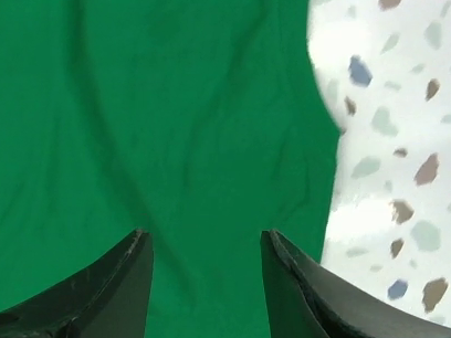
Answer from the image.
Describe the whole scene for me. A green cloth with soft wrinkles covers most of the view. To its right is a white surface with a terrazzo-style pattern of brown, grey-blue and pale green chips. Two dark gripper fingers reach in from the bottom edge, with nothing held between them.
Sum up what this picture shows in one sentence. An open dark gripper is over a green cloth lying on a white, speckled terrazzo-look surface.
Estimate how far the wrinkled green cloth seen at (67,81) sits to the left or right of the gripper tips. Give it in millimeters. 98 mm to the left.
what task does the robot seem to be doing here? Probably handling or smoothing a green cloth
